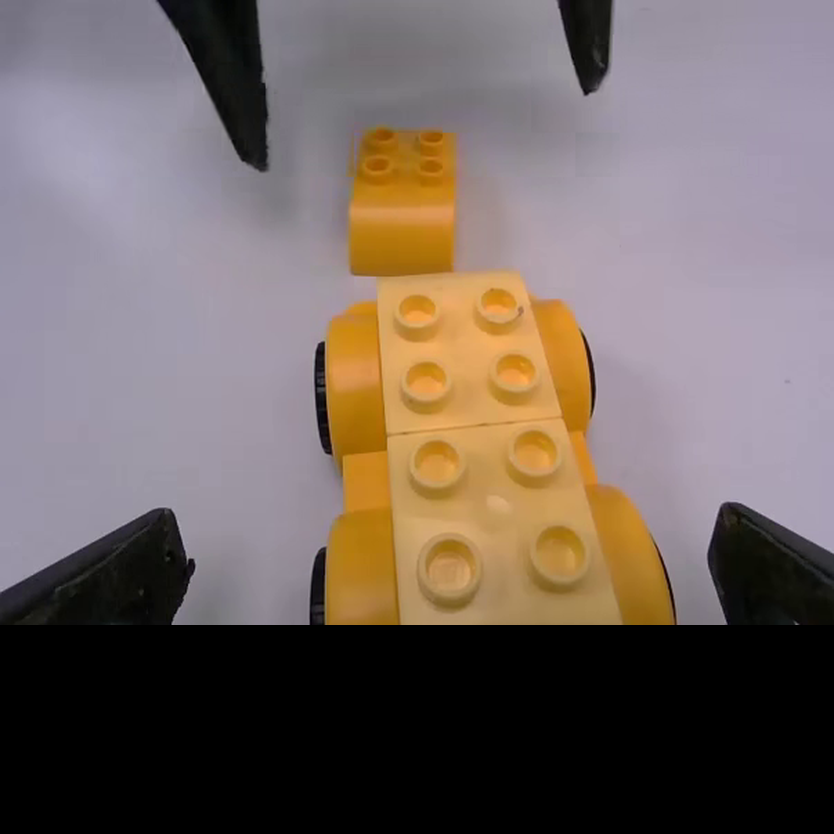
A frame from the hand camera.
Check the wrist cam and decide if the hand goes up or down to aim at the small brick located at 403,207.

up

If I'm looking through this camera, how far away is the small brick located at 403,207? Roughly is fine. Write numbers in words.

six inches

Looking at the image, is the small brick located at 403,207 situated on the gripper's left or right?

left

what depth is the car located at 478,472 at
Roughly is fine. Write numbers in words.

four inches

